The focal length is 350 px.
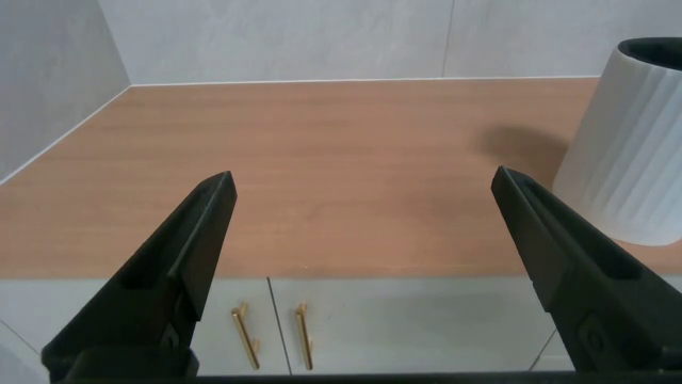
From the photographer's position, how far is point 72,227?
463mm

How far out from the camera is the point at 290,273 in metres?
0.402

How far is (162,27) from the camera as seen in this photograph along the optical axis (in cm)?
79.5

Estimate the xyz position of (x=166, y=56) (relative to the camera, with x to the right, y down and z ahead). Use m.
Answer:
(-0.423, -0.343, 0.835)

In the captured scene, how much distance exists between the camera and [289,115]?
72.2 centimetres

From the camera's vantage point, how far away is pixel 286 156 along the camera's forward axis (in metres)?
0.595

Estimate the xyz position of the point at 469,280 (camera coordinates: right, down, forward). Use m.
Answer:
(0.154, 0.099, 0.410)

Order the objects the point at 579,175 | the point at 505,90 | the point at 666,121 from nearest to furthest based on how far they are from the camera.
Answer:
the point at 666,121
the point at 579,175
the point at 505,90

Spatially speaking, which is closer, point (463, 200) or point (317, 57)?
point (463, 200)

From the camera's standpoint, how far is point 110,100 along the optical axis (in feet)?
2.638

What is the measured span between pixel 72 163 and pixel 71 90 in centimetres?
20.9

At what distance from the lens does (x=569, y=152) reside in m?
0.463

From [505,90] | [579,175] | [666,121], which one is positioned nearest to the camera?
[666,121]

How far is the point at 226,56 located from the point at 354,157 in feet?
1.571

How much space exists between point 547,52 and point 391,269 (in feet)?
2.523

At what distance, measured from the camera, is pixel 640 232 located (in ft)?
1.350

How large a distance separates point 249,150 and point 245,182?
0.109 metres

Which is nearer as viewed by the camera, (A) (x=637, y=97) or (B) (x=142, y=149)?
(A) (x=637, y=97)

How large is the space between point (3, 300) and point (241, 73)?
0.644m

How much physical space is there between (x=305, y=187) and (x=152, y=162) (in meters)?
0.277

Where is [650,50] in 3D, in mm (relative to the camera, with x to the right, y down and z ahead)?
(357, -168, 391)

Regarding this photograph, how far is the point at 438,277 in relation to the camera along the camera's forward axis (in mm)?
405

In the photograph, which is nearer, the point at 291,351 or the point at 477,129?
the point at 291,351
